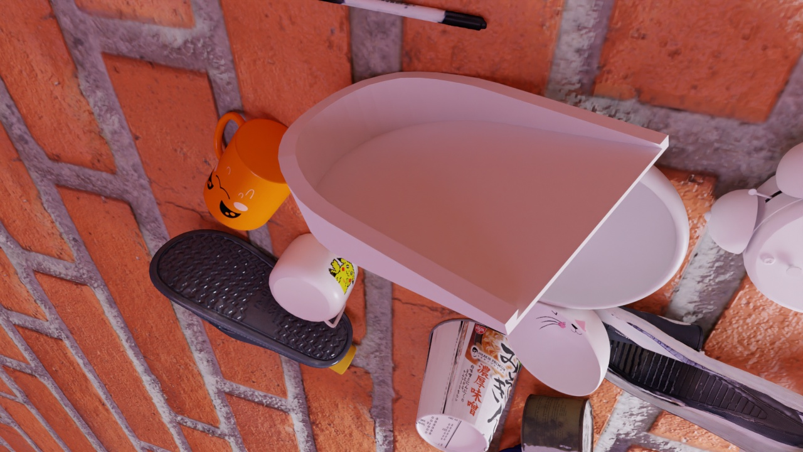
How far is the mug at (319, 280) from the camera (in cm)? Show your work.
Edge pixels: (276, 261), (344, 309)
Actual size parallel to the image plane ≈ 10.0 cm
Size in the image = √((344 − 276)² + (309 − 261)²) = 83 px
Focal length ≈ 580 px
Depth = focal length × actual size ÷ size in the image = 580 × 10.0 ÷ 83 = 69.9 cm
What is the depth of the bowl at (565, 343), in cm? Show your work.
Edge pixels: (508, 341), (609, 341)
Actual size parallel to the image plane ≈ 10.5 cm
Size in the image = 609 − 508 = 101 px
Depth = focal length × actual size ÷ size in the image = 580 × 10.5 ÷ 101 = 60.3 cm
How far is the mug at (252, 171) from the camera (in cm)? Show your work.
Edge pixels: (237, 112), (237, 230)
Actual size parallel to the image plane ≈ 12.3 cm
Size in the image = 230 − 112 = 118 px
Depth = focal length × actual size ÷ size in the image = 580 × 12.3 ÷ 118 = 60.5 cm
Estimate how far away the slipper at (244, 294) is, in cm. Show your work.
Edge pixels: (164, 243), (345, 355)
Actual size parallel to the image plane ≈ 27.7 cm
Size in the image = √((345 − 164)² + (355 − 243)²) = 213 px
Depth = focal length × actual size ÷ size in the image = 580 × 27.7 ÷ 213 = 75.4 cm
